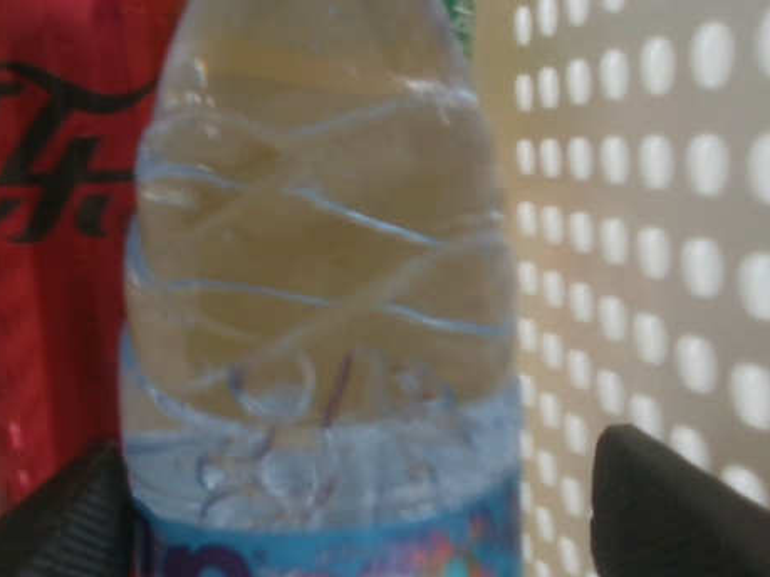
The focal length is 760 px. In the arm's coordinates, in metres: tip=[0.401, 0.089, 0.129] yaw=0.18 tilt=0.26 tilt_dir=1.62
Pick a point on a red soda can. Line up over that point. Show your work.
Red soda can: pixel (42, 220)
Going straight down, the gripper lands at: (374, 488)
Gap right in the image ≈ -0.055 m
Gap up in the image ≈ 0.044 m
Image right, in the arm's axes = (cos(yaw), sin(yaw)) = (cos(0.18), sin(0.18)) = (0.984, 0.179)
Image up, in the arm's axes = (-sin(yaw), cos(yaw)) = (-0.179, 0.984)
Move = gap right * image right + gap up * image up = -0.055 * (0.984, 0.179) + 0.044 * (-0.179, 0.984) = (-0.062, 0.033) m
Target = tip + move = (0.401, 0.089) + (-0.062, 0.033) = (0.339, 0.122) m
Length of the move = sqrt((-0.062)^2 + 0.033^2) = 0.070 m
Lined up before moving (within 0.02 m)? 0.070 >= 0.02, so no
